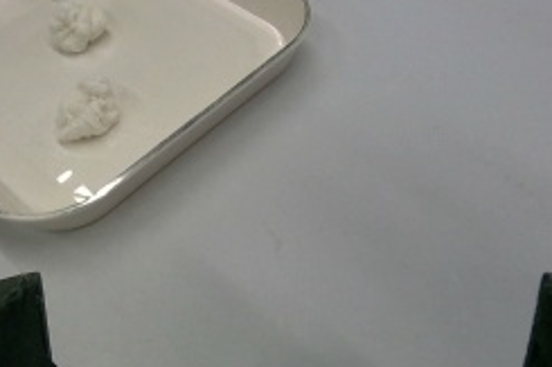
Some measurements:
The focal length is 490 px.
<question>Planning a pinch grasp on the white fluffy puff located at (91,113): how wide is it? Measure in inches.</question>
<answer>Just about 0.9 inches.</answer>
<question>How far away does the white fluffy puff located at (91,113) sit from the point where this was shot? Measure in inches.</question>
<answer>The depth is 7.0 inches.</answer>
